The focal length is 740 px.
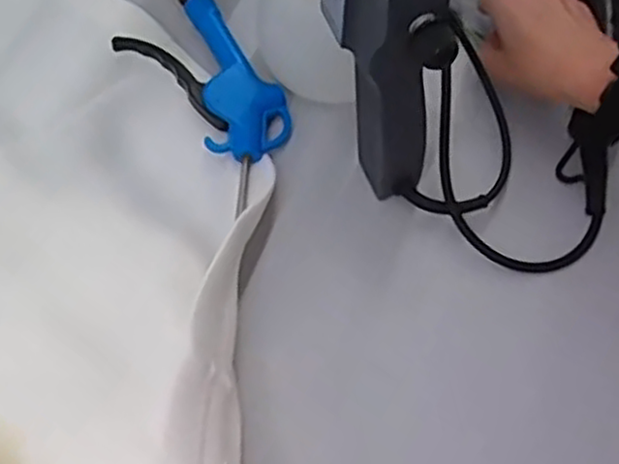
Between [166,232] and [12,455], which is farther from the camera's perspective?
[166,232]

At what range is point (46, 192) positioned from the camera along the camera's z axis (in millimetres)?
495

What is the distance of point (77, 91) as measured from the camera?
21.31 inches

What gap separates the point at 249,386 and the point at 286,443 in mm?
40

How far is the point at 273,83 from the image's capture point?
0.539 metres

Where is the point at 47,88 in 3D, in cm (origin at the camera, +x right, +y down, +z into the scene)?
(-19.2, -10.6, 54.4)

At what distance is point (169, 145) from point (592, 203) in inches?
11.66

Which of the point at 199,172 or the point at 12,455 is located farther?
the point at 199,172

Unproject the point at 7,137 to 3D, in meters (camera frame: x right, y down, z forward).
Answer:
(-0.211, -0.067, 0.521)

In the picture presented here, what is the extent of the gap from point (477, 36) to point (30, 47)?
0.346 m

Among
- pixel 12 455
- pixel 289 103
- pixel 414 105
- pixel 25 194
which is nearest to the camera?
pixel 12 455

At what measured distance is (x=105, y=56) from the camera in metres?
0.551

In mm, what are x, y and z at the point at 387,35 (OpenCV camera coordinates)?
(41, -102, 376)

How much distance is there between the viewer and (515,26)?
477 millimetres

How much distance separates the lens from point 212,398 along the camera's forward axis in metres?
0.376

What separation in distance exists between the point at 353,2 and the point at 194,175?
179 mm

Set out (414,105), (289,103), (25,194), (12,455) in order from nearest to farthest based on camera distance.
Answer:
(12,455), (414,105), (25,194), (289,103)

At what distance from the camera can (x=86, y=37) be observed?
1.846ft

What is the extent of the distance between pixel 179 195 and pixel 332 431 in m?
0.184

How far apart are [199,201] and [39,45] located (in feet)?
0.620

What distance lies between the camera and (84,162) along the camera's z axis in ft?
1.668

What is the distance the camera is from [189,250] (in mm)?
482
